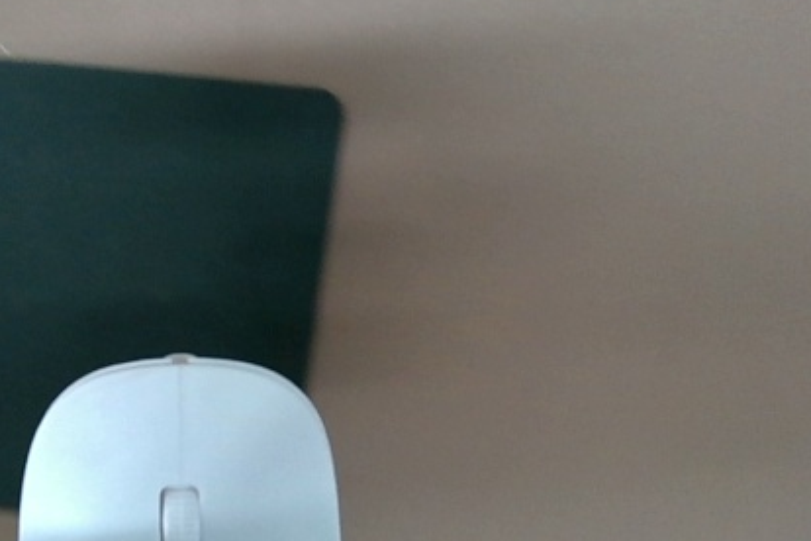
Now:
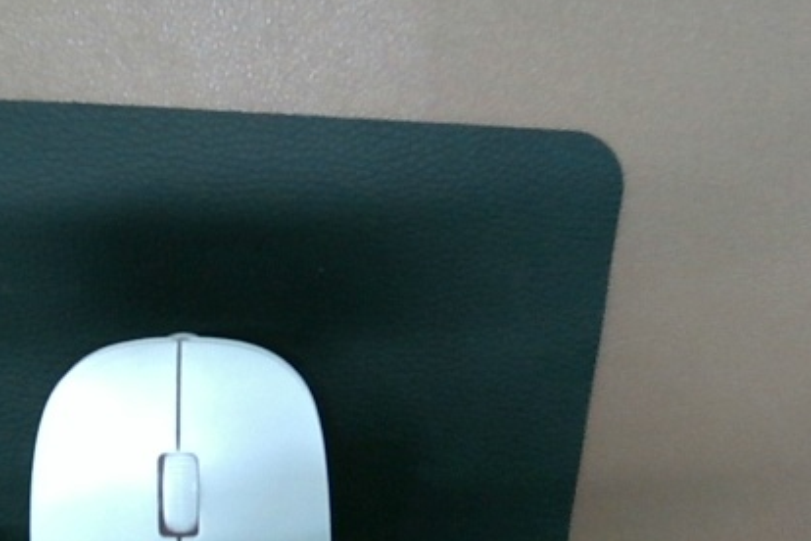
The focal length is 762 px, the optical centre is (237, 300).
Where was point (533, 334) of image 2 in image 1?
[296, 194]
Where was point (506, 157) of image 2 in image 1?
[280, 99]
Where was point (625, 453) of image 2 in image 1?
[349, 261]
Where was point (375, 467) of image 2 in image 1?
[212, 262]
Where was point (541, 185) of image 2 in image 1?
[299, 114]
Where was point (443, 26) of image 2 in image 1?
[245, 26]
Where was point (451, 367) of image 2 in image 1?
[252, 210]
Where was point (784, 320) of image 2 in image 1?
[435, 193]
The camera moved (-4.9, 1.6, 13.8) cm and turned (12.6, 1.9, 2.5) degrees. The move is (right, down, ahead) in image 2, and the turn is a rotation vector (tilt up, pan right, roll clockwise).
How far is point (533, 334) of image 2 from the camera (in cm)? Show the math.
Same point in image 1: (296, 194)
Lens distortion: small
Corrected for the turn = (296, 194) rotated by (-12.6, -1.9, -2.5) degrees = (269, 360)
Shift in x = 269 - 533 = -264 px
Pixels from centre = 269 - 237 = 32 px
Depth = (focal length · move right - pixels from centre · move ahead) / shift = (762 · (-4.9) - 32 · 13.8) / (-264) = (-3733.8 - 441.6) / (-264) = -4175.4 / (-264) = 15.8 cm
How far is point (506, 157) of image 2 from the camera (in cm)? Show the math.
Same point in image 1: (280, 99)
Lens distortion: small
Corrected for the turn = (280, 99) rotated by (-12.6, -1.9, -2.5) degrees = (249, 270)
Shift in x = 249 - 506 = -257 px
Pixels from centre = 249 - 237 = 12 px
Depth = (focal length · move right - pixels from centre · move ahead) / shift = (762 · (-4.9) - 12 · 13.8) / (-257) = (-3733.8 - 165.6) / (-257) = -3899.4 / (-257) = 15.2 cm
